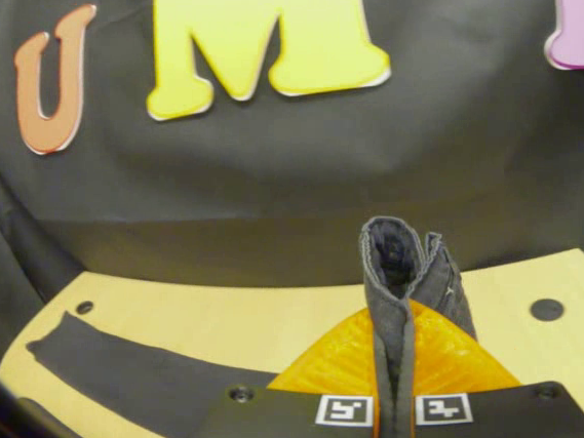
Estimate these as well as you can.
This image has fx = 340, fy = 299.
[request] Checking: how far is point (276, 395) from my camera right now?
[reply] Around 76 mm.
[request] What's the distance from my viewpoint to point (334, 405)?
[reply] Around 70 mm.
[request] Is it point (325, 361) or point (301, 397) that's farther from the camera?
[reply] Point (325, 361).
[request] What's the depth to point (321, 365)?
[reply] Around 95 mm.
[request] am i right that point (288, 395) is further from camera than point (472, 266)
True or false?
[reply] False.
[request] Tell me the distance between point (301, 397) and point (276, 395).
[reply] Around 6 mm.
